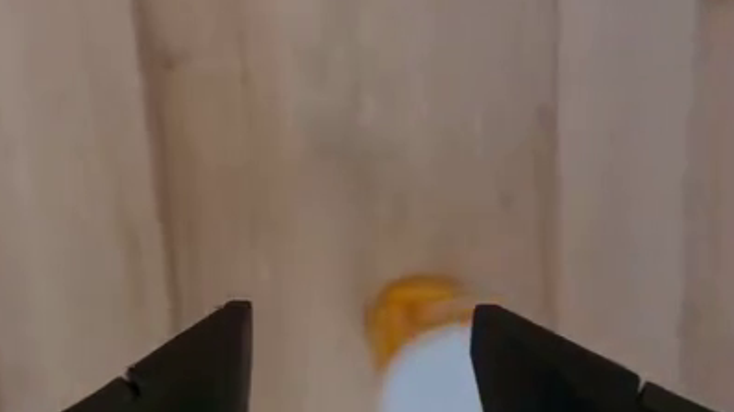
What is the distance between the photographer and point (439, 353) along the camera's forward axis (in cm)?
16.3

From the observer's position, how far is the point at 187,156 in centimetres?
20.8

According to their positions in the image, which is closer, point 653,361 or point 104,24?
point 104,24

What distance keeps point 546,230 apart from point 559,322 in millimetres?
37

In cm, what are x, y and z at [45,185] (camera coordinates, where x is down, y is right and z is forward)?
(-0.7, -11.4, 20.3)

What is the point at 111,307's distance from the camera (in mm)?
211

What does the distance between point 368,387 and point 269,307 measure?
0.050 metres

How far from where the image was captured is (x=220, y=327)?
0.298ft

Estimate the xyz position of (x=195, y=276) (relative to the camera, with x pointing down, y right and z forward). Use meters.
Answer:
(0.026, -0.063, 0.214)

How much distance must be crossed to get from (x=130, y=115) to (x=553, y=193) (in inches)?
6.10

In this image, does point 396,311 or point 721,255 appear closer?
point 396,311

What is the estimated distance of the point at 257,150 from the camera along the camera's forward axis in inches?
8.31

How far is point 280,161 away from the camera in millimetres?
213

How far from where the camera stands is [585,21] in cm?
22.0

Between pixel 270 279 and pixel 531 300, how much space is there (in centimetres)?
9.9

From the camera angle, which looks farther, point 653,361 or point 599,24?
point 653,361

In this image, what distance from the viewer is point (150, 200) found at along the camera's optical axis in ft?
0.684

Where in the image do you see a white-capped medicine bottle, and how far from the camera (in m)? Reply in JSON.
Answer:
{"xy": [439, 407], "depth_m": 0.166}
